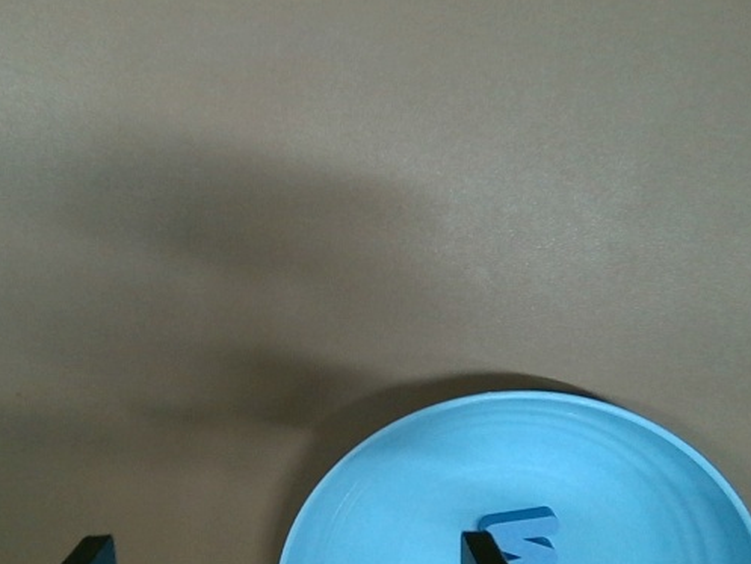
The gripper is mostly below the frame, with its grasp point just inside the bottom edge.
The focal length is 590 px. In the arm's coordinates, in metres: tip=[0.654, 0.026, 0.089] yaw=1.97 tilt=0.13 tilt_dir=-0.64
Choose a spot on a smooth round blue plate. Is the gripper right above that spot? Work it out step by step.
Smooth round blue plate: pixel (659, 545)
Spot straight below the gripper: (325, 426)
Offset right in the image ≈ 0.142 m
Offset up in the image ≈ -0.048 m
Image right, in the arm's axes = (cos(yaw), sin(yaw)) = (cos(1.97), sin(1.97)) = (-0.389, 0.921)
Image up, in the arm's axes = (-sin(yaw), cos(yaw)) = (-0.921, -0.389)
Move = offset right × image right + offset up × image up = 0.142 × (-0.389, 0.921) + (-0.048) × (-0.921, -0.389) = (-0.011, 0.149) m
Target = tip + move = (0.654, 0.026) + (-0.011, 0.149) = (0.643, 0.175) m
Length of the move = √((-0.011)² + 0.149²) = 0.149 m
Lined up (within 0.02 m)? 0.149 ≥ 0.02, so no
